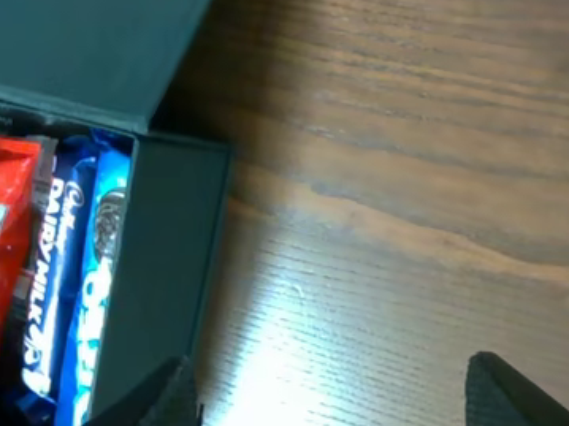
Question: Of the point at (x=227, y=333) and the point at (x=433, y=59), which sits deeper in the scene? Answer in JSON.
Answer: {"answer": "point at (x=227, y=333)"}

Question: How much is the distance from the point at (x=428, y=106) to the point at (x=520, y=124)? (Unit: inches) Answer in JSON.
Answer: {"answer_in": 1.6}

Question: How far is the point at (x=338, y=15) from where the picture was taken? (Unit: inches) Answer in JSON.
Answer: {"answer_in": 9.5}

Question: Give the depth of the point at (x=406, y=334) relative to the camera. (Unit: inches) Answer in JSON.
Answer: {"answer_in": 9.5}

Question: depth from camera for the point at (x=520, y=124)
(Unit: inches) Answer in JSON.
Answer: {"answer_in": 8.6}

Question: Give me the direct distance from the point at (x=433, y=59) to the point at (x=457, y=360). (Unit: inches) Answer in JSON.
Answer: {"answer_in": 5.5}

Question: If I'm looking through this camera, how far away is the point at (x=428, y=106)? (Unit: inches) Answer in JSON.
Answer: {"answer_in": 9.1}

Question: The point at (x=338, y=15) is how far from the point at (x=406, y=334)? (Unit: inches) Answer in JSON.
Answer: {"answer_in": 6.1}

